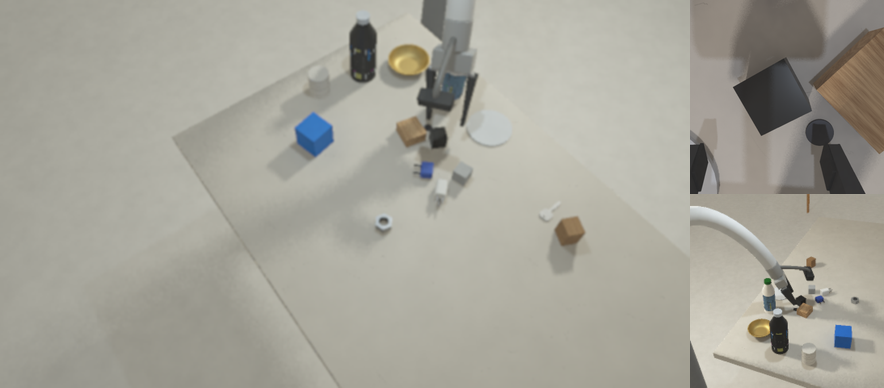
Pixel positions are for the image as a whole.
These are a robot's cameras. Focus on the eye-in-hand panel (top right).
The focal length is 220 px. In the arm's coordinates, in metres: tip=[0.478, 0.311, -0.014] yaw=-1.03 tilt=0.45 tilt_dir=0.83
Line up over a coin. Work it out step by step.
Coin: pixel (819, 132)
Spot straight below the gripper: (771, 130)
Offset right in the image: about 0.036 m
Offset up in the image: about 0.001 m
Image right, in the arm's axes = (cos(yaw), sin(yaw)) = (cos(-1.03), sin(-1.03)) = (0.515, -0.857)
Image up, in the arm's axes = (-sin(yaw), cos(yaw)) = (0.857, 0.515)
Move = offset right * image right + offset up * image up = 0.036 * (0.515, -0.857) + 0.001 * (0.857, 0.515) = (0.019, -0.030) m
New position = tip + move = (0.478, 0.311) + (0.019, -0.030) = (0.497, 0.281) m
Distance to move = sqrt(0.019^2 + (-0.030)^2) = 0.036 m
Lined up to begin with (within 0.02 m)? 0.036 >= 0.02, so no
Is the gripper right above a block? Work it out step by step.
Block: pixel (773, 97)
Spot straight below the gripper: (771, 130)
Offset right in the image: about 0.006 m
Offset up in the image: about 0.033 m
Image right, in the arm's axes = (cos(yaw), sin(yaw)) = (cos(-1.03), sin(-1.03)) = (0.515, -0.857)
Image up, in the arm's axes = (-sin(yaw), cos(yaw)) = (0.857, 0.515)
Move = offset right * image right + offset up * image up = 0.006 * (0.515, -0.857) + 0.033 * (0.857, 0.515) = (0.031, 0.012) m
New position = tip + move = (0.478, 0.311) + (0.031, 0.012) = (0.509, 0.323) m
Distance to move = sqrt(0.031^2 + 0.012^2) = 0.033 m
Lined up (within 0.02 m)? 0.033 >= 0.02, so no
